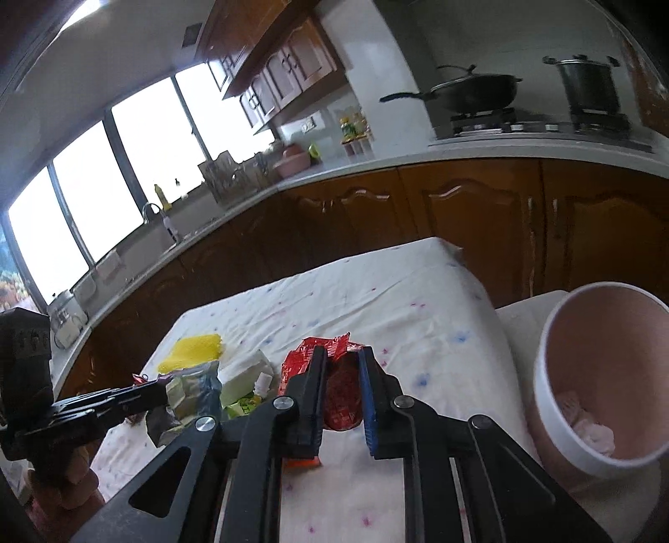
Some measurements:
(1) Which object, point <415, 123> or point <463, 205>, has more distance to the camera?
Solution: Point <415, 123>
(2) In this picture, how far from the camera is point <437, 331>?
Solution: 26.1 cm
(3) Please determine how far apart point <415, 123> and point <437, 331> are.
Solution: 96.3 cm
